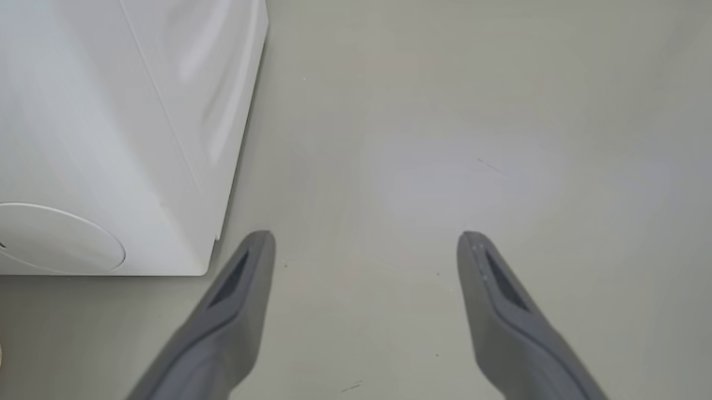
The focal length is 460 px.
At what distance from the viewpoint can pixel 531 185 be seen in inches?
19.57

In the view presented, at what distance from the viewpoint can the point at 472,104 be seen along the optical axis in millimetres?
575

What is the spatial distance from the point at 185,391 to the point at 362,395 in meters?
0.336

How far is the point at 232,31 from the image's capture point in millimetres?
448

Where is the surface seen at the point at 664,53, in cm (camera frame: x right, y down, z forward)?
(42.2, -20.1, 62.8)

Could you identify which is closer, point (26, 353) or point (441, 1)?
point (26, 353)

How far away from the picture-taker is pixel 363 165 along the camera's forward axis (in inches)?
20.44

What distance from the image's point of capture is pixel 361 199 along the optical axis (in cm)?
49.1

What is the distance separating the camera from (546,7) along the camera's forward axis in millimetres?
701

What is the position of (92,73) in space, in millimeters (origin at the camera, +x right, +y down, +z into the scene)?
(-129, -62, 220)

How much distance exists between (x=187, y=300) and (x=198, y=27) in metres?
0.238

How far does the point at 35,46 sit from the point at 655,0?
0.829 metres

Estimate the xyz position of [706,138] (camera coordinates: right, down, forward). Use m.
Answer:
(0.402, -0.070, 0.531)

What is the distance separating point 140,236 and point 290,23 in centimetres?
45.5

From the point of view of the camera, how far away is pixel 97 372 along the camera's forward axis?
0.389 metres

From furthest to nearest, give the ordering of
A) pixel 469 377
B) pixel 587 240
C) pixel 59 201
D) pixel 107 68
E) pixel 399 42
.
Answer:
pixel 399 42, pixel 587 240, pixel 469 377, pixel 59 201, pixel 107 68

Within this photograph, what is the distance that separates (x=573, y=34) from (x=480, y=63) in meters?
0.157

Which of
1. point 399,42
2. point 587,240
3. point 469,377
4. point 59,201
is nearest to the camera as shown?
point 59,201

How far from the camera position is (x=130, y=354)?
1.304ft

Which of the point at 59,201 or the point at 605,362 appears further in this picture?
the point at 605,362

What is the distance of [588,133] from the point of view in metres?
0.540

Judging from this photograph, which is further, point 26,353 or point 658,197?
point 658,197

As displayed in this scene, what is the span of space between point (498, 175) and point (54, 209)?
1.342ft
